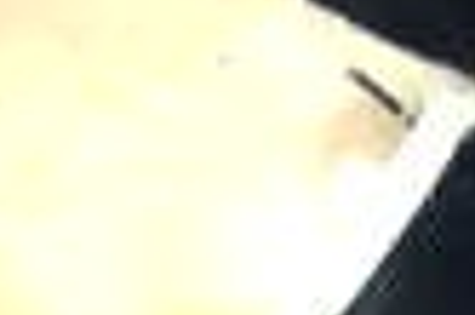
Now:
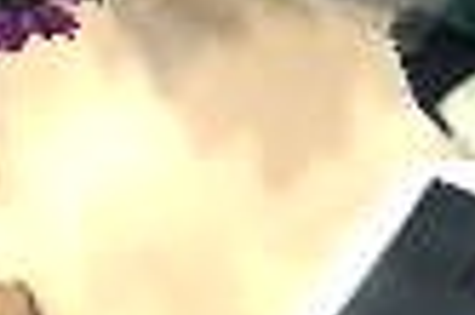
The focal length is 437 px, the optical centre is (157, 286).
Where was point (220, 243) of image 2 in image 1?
out of view
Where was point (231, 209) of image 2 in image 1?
out of view
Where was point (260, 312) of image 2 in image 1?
out of view
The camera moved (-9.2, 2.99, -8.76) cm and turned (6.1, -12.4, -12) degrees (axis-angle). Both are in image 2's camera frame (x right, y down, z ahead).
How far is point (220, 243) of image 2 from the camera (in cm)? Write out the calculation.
Match in image 1: out of view, so can't triangulate
Depth by eye ~ 30.8 cm
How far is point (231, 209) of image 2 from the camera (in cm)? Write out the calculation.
Match in image 1: out of view, so can't triangulate
Depth by eye ~ 29.3 cm
